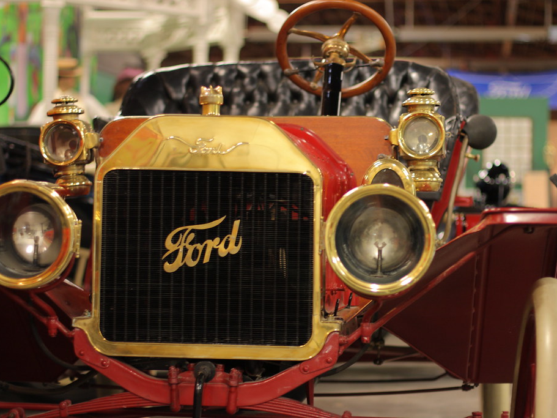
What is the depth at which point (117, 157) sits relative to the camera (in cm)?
183

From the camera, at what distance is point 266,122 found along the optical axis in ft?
6.07

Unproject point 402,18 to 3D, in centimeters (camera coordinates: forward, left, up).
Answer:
(1714, -295, 452)

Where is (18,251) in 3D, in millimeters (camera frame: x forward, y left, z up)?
(1823, 653, -106)

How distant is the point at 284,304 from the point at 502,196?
3228mm

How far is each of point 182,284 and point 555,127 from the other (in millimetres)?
23207

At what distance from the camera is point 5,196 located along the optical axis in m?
1.79

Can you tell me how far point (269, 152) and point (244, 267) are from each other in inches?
11.5

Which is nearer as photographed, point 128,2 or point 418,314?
point 418,314

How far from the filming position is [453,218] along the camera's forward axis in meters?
3.19

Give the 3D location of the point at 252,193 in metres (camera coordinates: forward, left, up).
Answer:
(1.78, 0.06, 0.04)

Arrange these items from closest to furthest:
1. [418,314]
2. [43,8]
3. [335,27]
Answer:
1. [418,314]
2. [43,8]
3. [335,27]

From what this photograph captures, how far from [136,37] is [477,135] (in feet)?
30.5

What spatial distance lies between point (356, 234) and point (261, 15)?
9254 mm

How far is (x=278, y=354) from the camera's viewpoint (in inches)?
70.5

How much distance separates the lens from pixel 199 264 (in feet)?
5.90

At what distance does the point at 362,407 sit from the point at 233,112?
1.55 meters

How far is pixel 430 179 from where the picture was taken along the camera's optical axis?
6.38 feet

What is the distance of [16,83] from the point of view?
25.5 feet

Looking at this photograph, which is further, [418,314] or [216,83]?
[216,83]

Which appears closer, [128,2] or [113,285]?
[113,285]

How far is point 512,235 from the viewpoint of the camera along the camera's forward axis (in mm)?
1823

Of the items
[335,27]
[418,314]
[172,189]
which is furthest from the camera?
[335,27]
